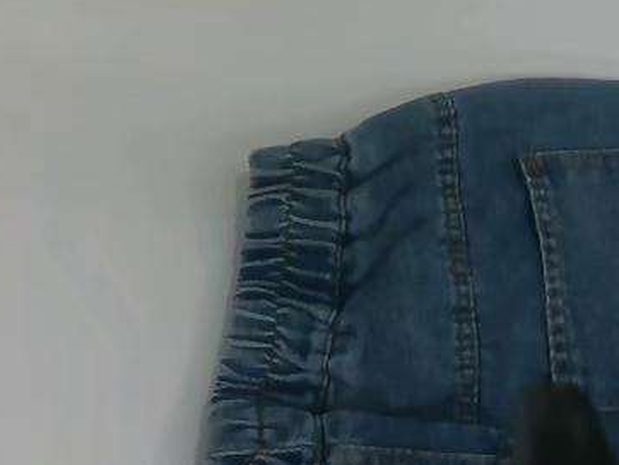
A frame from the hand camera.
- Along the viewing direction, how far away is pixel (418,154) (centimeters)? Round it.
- 46 cm
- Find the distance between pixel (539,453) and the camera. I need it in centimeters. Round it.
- 11 cm
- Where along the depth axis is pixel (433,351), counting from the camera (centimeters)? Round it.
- 43 cm
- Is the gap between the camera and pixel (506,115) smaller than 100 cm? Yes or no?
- Yes
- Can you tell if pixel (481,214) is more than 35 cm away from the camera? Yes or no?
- Yes
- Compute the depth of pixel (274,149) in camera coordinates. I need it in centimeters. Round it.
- 44 cm
